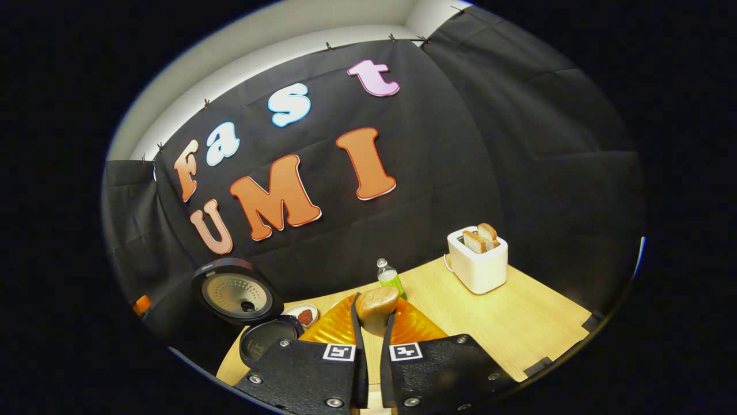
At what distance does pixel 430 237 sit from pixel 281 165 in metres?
0.717

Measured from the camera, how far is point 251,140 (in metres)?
0.636

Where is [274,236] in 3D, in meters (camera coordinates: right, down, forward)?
(-0.421, 0.120, 0.731)

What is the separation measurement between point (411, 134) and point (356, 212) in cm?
43.0

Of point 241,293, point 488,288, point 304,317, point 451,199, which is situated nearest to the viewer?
point 241,293

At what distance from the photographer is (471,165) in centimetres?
70.7

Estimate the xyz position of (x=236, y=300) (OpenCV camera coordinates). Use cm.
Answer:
(-35.4, 26.4, 33.9)

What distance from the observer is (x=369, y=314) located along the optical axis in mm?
101

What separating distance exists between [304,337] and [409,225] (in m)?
0.701

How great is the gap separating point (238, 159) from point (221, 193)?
208 mm

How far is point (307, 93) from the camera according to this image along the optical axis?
0.616 metres

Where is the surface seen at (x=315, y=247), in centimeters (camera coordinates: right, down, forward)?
(-23.3, 17.1, 75.0)

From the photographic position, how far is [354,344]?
0.070 m

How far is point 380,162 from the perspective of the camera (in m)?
0.696

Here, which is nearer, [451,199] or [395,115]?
[395,115]

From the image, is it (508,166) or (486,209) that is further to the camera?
(486,209)

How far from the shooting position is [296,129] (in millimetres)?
647

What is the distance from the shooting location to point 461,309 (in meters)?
0.405

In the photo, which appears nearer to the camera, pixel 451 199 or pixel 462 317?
pixel 462 317

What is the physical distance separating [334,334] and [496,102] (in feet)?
3.032

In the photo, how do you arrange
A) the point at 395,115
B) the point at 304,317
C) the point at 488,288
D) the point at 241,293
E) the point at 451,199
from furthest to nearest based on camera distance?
the point at 451,199
the point at 395,115
the point at 304,317
the point at 488,288
the point at 241,293

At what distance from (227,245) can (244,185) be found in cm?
37.8

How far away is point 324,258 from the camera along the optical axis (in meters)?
0.762
